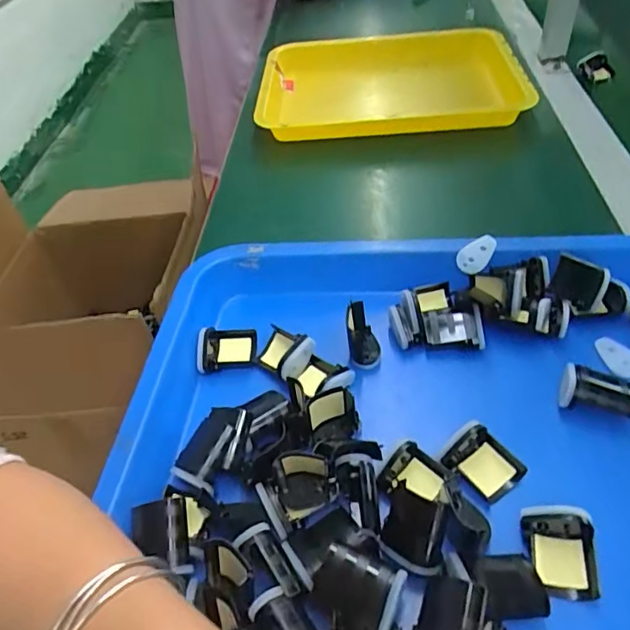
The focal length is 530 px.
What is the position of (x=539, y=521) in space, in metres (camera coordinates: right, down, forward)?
(0.124, 0.114, 0.294)

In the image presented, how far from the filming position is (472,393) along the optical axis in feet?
1.235

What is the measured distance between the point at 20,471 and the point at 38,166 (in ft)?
8.043

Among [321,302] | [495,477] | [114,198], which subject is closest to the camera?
[495,477]

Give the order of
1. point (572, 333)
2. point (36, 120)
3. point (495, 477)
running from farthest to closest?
point (36, 120), point (572, 333), point (495, 477)

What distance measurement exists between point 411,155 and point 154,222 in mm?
740

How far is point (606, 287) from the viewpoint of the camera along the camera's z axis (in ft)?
1.306

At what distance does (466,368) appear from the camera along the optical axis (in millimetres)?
390

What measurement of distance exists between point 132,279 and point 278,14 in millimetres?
713

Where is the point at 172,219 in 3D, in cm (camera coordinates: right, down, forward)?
(-31.3, -20.9, 117.6)

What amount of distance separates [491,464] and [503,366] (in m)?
0.082

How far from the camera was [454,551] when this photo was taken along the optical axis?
0.289m

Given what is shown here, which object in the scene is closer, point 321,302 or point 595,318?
point 595,318

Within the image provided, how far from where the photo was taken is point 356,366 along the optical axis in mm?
394

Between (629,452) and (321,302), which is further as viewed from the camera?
(321,302)

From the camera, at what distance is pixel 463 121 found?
62.6 centimetres

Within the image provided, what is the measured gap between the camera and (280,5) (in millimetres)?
1063

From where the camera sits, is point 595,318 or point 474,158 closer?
point 595,318

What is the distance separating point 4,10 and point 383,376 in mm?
2307

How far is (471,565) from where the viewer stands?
28.4cm

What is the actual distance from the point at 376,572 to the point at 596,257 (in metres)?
0.289

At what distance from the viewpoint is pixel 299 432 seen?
0.351m

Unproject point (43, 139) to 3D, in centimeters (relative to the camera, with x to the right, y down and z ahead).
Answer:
(-120.1, -77.5, 236.4)
